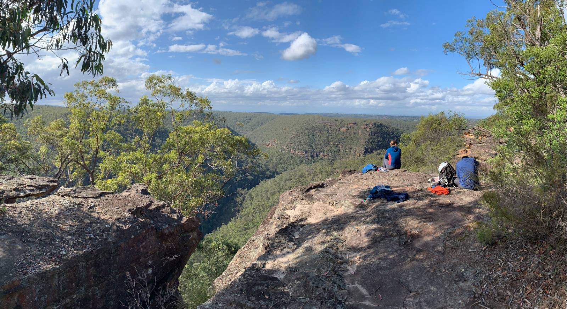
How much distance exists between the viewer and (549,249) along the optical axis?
3.93 meters

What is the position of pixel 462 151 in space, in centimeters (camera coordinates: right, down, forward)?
(1035, -17, 1698)

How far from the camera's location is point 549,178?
410 cm

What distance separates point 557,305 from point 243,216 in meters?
48.0

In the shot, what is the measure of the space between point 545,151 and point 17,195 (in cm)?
1033

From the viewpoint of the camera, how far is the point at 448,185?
7.61m

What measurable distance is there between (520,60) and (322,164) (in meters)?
66.0

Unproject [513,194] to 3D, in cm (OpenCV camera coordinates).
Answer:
(343, 59, 437)

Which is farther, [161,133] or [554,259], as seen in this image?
[161,133]

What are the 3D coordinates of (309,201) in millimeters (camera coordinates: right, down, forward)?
(860, 1518, 9562)

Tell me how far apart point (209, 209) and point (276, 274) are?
32.8 ft

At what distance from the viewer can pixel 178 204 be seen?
45.3 feet

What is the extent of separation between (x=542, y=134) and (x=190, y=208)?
12.6 m

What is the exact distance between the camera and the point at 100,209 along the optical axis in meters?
6.29

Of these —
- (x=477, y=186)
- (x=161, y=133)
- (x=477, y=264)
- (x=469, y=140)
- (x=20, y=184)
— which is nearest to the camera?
(x=477, y=264)

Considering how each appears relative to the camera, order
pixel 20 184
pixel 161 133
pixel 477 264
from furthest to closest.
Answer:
1. pixel 161 133
2. pixel 20 184
3. pixel 477 264

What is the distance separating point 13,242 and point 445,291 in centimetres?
672

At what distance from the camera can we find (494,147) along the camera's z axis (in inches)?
213

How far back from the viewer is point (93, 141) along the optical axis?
1514 cm

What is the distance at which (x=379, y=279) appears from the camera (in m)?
4.89

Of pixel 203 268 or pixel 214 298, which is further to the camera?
pixel 203 268

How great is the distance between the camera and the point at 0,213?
17.3 feet

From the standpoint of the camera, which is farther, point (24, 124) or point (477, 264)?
point (24, 124)
